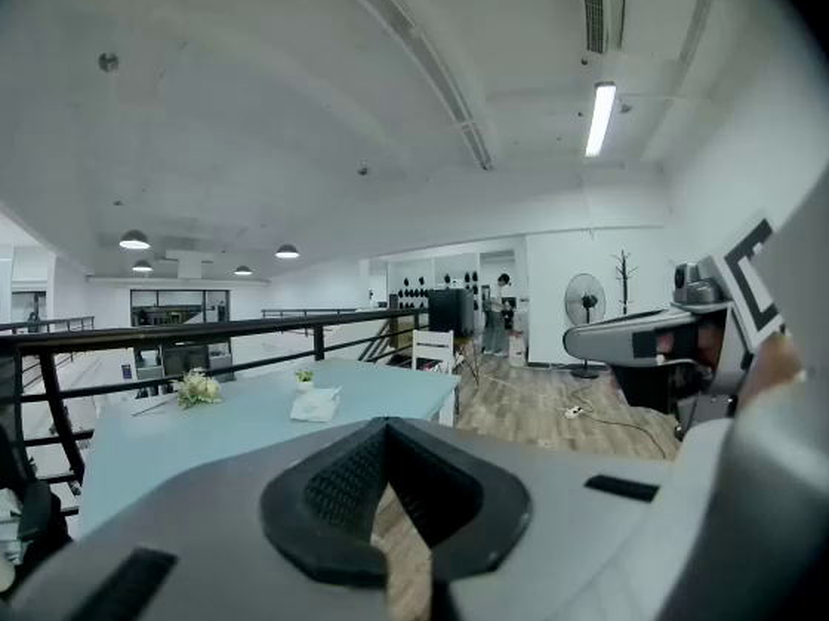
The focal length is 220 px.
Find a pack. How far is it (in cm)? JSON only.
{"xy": [316, 402], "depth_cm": 60.6}
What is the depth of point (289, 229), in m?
5.367
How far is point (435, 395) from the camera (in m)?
0.760
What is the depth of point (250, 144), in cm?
259.4
